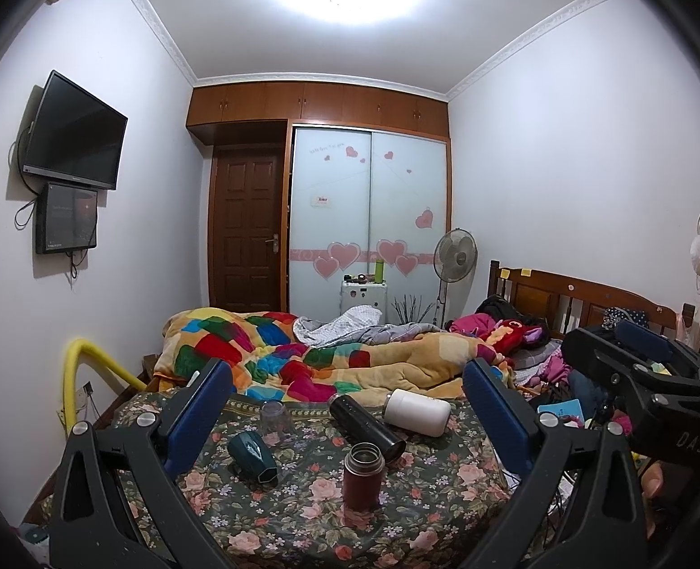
Input: Between the spot at pixel (160, 308) and the spot at pixel (213, 146), which is at greater depth? Use a full sentence.
Output: Between the spot at pixel (160, 308) and the spot at pixel (213, 146), the more distant from the lens is the spot at pixel (213, 146).
Input: How far away does the spot at pixel (200, 344) sit from the point where this was shot? Use a full sentence.
Output: The depth of the spot at pixel (200, 344) is 0.87 m.
Input: I need to know which of the spot at pixel (344, 43) and the spot at pixel (195, 474) is farther from the camera. Use a full sentence.
Output: From the camera's viewpoint, the farther of the spot at pixel (344, 43) and the spot at pixel (195, 474) is the spot at pixel (344, 43).
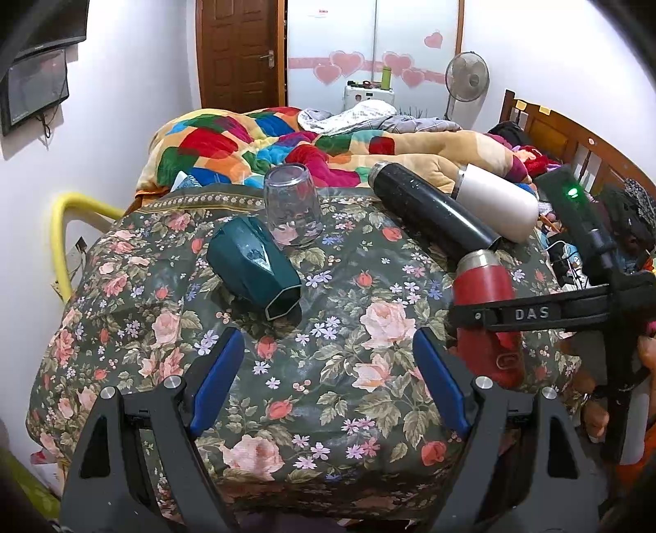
Input: Between the spot at pixel (307, 344) and the spot at pixel (420, 418), which is at greater depth? Use a full sentence.
Output: Between the spot at pixel (307, 344) and the spot at pixel (420, 418), the more distant from the lens is the spot at pixel (307, 344).
Input: How far away does the spot at pixel (498, 338) sit from the point where this was shot? Use a full sentence.
Output: The depth of the spot at pixel (498, 338) is 0.15 m.
Input: I need to know which of the spot at pixel (438, 111) and the spot at pixel (291, 158) is farther from the camera. Use a full sentence.
Output: From the camera's viewpoint, the farther of the spot at pixel (438, 111) and the spot at pixel (291, 158) is the spot at pixel (438, 111).
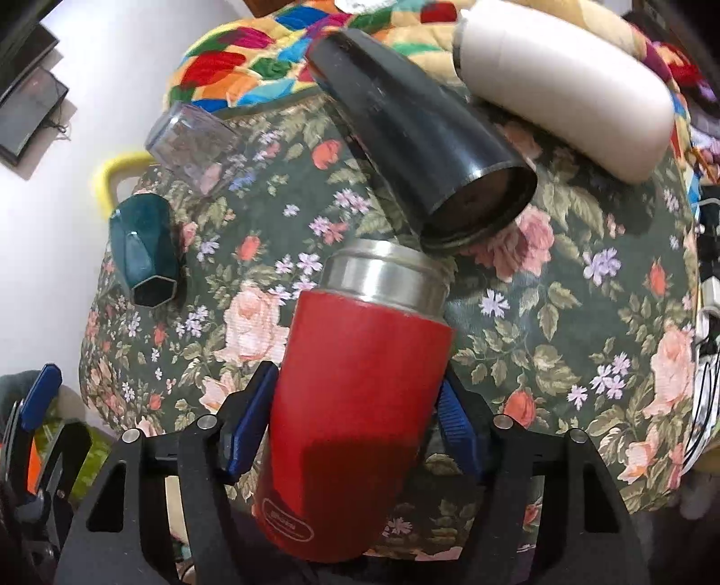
Input: Between the spot at pixel (414, 70) and the spot at pixel (118, 348), which is at greater depth? Use a full sentence.
Output: Between the spot at pixel (414, 70) and the spot at pixel (118, 348), the more distant from the lens is the spot at pixel (118, 348).
Input: How far away does the spot at pixel (418, 351) sit from the point where this was shot? Use a full sentence.
Output: The depth of the spot at pixel (418, 351) is 0.08 m.
Input: I need to know which of the spot at pixel (497, 334) and the spot at pixel (131, 386) is farther from the camera. Use a full sentence.
Output: From the camera's viewpoint, the farther of the spot at pixel (497, 334) and the spot at pixel (131, 386) is the spot at pixel (131, 386).
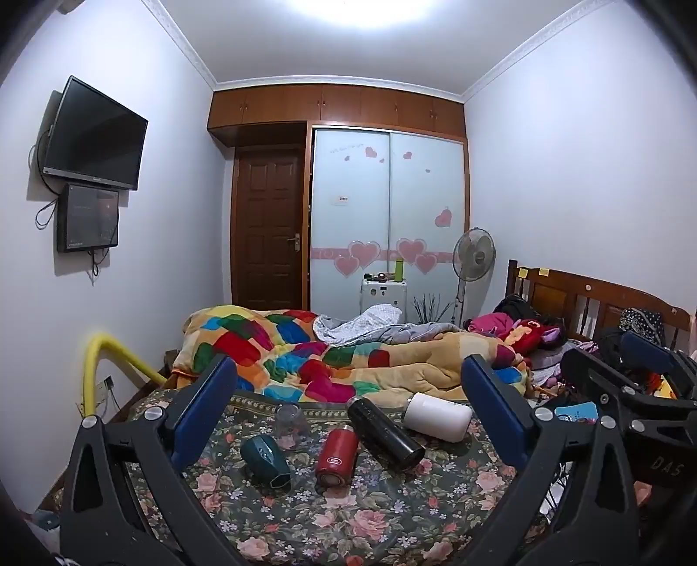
Input: Between the spot at pixel (127, 286) and the spot at pixel (377, 125), which is at greater depth? Use a full sentence.
Output: Between the spot at pixel (127, 286) and the spot at pixel (377, 125), the more distant from the lens is the spot at pixel (377, 125).
Input: How far away does the spot at pixel (268, 396) sit from the point where this was shot? Use a full sentence.
Output: The depth of the spot at pixel (268, 396) is 0.72 m.
Input: I need to know which of the spot at pixel (172, 331) and the spot at pixel (384, 114) is farther from the camera. Use a full sentence.
Output: From the camera's viewpoint, the farther of the spot at pixel (172, 331) and the spot at pixel (384, 114) is the spot at pixel (384, 114).
